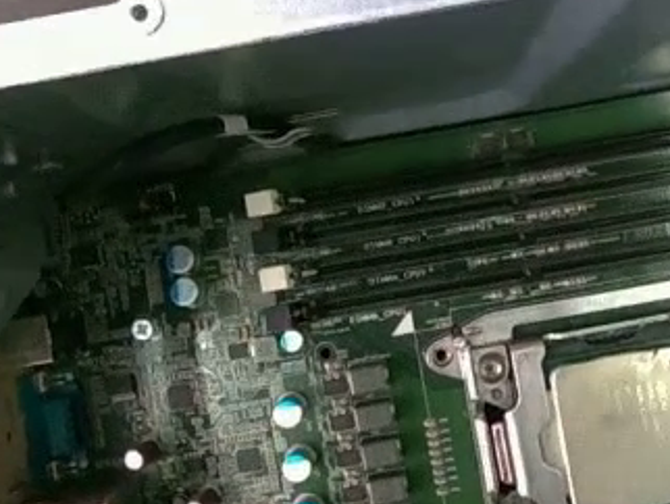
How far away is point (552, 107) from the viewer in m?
0.228

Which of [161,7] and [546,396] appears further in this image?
[546,396]

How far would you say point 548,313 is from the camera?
0.230m

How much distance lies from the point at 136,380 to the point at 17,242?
7.1 cm

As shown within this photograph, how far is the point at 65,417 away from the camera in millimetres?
231

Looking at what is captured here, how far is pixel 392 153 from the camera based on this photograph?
9.19 inches

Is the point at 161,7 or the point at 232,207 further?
the point at 232,207

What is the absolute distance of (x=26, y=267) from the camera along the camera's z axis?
7.25 inches

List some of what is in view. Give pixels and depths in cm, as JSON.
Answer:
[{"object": "pale silvery cpu", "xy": [635, 430], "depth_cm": 22.2}, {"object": "silver cpu cover", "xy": [521, 444], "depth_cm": 22.5}]

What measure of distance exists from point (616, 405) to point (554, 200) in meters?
0.058

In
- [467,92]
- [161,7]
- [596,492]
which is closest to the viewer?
[161,7]

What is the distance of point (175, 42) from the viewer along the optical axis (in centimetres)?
8.7

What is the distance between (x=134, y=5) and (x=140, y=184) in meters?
0.152

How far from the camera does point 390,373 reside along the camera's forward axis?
0.765 feet

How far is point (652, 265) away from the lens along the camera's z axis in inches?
9.01

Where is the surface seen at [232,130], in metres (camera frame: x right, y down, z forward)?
(-0.024, -0.028, 0.192)

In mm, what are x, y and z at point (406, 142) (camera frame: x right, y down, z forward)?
(20, -31, 233)

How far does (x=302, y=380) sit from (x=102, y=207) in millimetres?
75
